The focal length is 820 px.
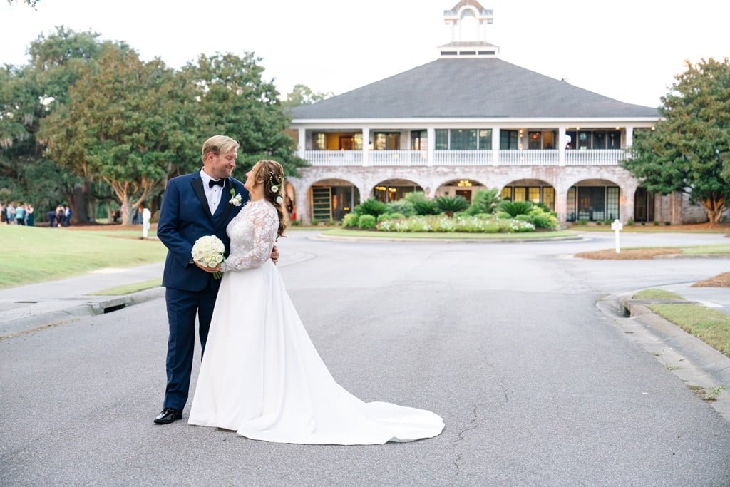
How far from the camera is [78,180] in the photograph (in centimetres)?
5500

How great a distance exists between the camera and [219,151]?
6047 mm

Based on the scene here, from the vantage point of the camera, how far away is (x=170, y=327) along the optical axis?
247 inches

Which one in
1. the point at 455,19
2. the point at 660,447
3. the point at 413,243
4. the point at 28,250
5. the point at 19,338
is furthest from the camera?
the point at 455,19

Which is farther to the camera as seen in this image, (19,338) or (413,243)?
(413,243)

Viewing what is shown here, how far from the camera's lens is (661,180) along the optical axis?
4712 cm

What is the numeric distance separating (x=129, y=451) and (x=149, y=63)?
48.9m

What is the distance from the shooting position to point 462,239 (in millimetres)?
34375

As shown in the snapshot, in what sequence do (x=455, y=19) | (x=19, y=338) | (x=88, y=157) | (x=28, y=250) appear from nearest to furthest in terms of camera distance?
(x=19, y=338) → (x=28, y=250) → (x=88, y=157) → (x=455, y=19)

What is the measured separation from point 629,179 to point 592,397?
154 feet

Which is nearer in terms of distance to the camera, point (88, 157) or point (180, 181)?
point (180, 181)

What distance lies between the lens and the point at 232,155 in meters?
6.12

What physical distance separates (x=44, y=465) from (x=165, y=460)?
2.37ft

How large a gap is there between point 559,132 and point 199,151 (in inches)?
876

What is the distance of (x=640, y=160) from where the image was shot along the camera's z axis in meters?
48.3

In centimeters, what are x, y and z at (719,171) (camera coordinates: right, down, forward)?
(1930, -392, 4472)

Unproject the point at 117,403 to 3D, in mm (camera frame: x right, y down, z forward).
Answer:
(-2014, 1302, 6699)

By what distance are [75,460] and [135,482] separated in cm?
66

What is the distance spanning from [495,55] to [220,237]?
5755 cm

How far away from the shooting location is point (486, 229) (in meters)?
37.1

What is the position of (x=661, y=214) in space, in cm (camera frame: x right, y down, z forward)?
(1921, -184, 5316)

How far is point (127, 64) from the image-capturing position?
164 ft
